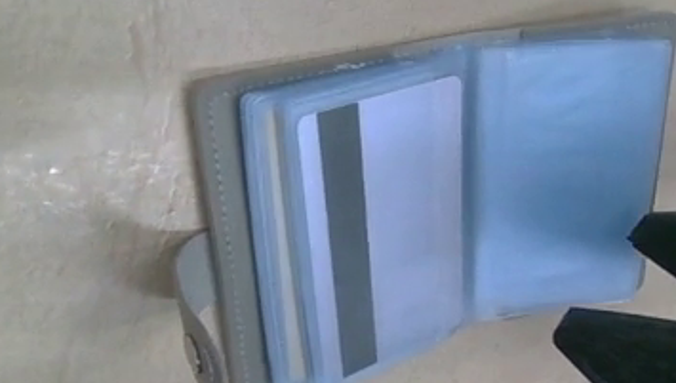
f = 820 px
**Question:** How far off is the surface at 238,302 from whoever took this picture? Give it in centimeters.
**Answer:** 23.3

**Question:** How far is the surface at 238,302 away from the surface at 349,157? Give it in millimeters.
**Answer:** 52

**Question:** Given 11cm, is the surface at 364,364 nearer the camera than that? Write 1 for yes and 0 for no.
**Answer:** 0

